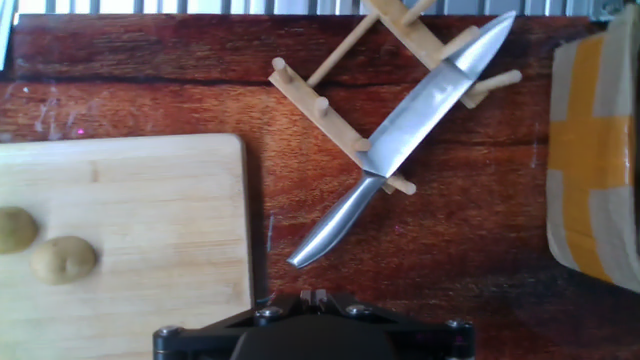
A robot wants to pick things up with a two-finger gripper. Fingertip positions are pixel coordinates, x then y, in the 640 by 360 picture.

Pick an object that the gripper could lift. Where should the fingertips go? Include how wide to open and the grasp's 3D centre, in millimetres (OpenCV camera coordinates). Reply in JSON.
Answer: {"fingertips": [[50, 225], [84, 290]], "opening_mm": 64, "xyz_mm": [-227, 73, 404]}

